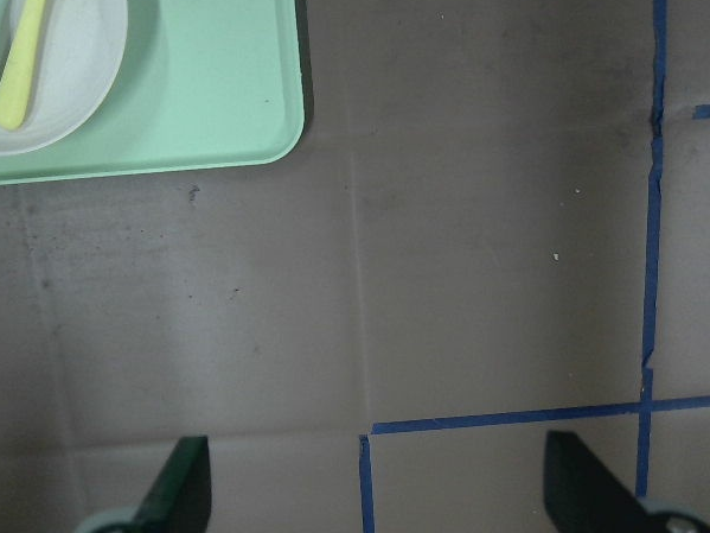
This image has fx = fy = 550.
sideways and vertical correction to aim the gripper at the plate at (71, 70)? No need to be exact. 203 millimetres left, 159 millimetres up
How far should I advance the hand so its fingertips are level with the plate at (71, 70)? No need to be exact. 259 millimetres
